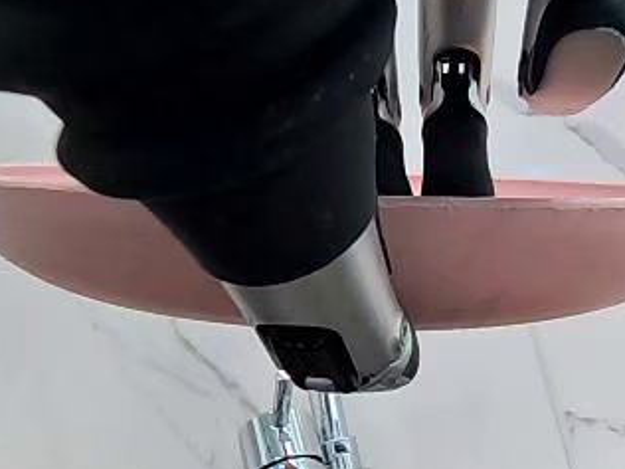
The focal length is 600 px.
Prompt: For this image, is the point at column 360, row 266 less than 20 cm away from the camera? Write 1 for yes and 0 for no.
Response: 1

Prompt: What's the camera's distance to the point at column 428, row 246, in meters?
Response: Looks like 0.10 m.

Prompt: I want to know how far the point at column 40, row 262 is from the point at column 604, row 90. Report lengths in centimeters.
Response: Just about 12 cm.

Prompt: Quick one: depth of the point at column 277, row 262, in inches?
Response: 3 in from the camera.

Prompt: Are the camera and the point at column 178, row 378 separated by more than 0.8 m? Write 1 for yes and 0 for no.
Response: 0

